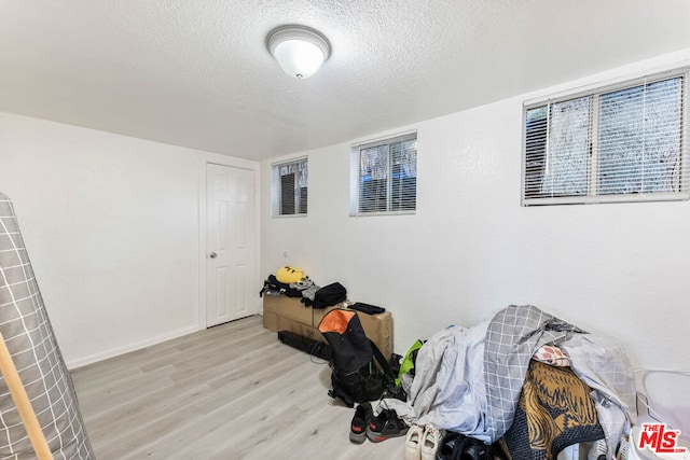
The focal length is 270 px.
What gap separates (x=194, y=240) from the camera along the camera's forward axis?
3.31 m

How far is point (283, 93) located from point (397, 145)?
124 cm

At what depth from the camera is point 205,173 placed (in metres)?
3.37

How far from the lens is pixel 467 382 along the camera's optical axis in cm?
166

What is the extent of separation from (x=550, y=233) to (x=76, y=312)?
159 inches

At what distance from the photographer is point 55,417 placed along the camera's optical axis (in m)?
0.79

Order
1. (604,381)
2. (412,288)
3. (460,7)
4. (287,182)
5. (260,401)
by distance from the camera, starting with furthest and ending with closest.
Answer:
(287,182) → (412,288) → (260,401) → (604,381) → (460,7)

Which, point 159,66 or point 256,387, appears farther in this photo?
point 256,387

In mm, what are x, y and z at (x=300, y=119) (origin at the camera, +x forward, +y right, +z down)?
(2336, -389, -965)

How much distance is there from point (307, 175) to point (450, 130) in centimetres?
176

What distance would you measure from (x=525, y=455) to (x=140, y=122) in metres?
3.57

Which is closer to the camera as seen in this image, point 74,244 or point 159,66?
point 159,66

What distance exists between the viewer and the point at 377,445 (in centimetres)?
165

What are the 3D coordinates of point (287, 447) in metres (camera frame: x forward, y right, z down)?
(1.61, -0.35, 1.31)

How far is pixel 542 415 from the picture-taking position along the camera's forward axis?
1354 mm

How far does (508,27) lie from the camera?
1.26 m

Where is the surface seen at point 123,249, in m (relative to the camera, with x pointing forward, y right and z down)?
(2.79, -2.30, 0.20)

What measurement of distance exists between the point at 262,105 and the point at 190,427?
231 centimetres

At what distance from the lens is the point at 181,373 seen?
2.39 metres

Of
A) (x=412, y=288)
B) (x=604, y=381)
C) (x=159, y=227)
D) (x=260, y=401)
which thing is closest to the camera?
(x=604, y=381)

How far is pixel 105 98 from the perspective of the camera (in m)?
1.95

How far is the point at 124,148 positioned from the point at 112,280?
53.6 inches

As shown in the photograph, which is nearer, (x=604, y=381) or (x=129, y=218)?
(x=604, y=381)
